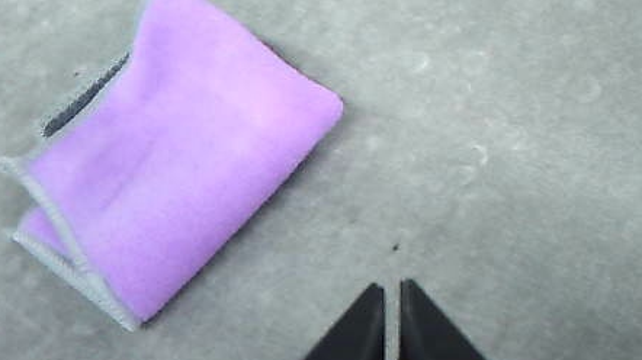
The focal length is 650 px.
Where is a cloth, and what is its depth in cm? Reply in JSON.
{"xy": [169, 166], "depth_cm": 31.1}
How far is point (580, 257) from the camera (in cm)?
26.3
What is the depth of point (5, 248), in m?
0.311
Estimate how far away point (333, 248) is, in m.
0.282
